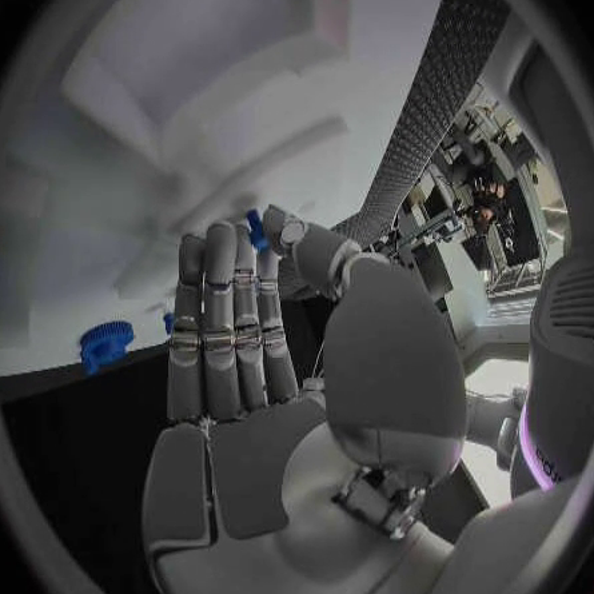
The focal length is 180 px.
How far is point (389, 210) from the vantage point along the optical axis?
0.317 meters

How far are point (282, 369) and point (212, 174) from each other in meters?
0.096

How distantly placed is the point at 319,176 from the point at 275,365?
10.9cm

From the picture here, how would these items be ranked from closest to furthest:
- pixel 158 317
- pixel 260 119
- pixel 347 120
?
pixel 260 119
pixel 347 120
pixel 158 317

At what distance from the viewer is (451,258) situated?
2477mm

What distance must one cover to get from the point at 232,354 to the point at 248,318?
0.80 inches

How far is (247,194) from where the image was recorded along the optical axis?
3.92 inches

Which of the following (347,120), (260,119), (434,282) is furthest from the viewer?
(434,282)

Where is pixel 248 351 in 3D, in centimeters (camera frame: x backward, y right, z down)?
(-9.4, -2.6, 2.4)

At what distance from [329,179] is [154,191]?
0.392 feet

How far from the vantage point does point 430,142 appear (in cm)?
14.0

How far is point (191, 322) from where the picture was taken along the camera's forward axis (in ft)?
0.274

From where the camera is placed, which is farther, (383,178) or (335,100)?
(383,178)

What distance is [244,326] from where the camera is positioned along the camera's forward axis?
98 mm

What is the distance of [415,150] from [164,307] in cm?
31.0

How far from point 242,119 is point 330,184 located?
0.318 feet

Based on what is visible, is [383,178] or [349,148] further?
[383,178]

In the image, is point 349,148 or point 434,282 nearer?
point 349,148

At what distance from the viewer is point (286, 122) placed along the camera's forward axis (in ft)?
0.223

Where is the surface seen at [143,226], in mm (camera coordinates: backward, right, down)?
(-71, -81, -30)

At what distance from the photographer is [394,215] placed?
0.379 meters

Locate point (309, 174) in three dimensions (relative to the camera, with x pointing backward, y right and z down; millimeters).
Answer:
(-112, 8, -67)

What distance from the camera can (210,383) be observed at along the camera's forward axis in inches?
3.07
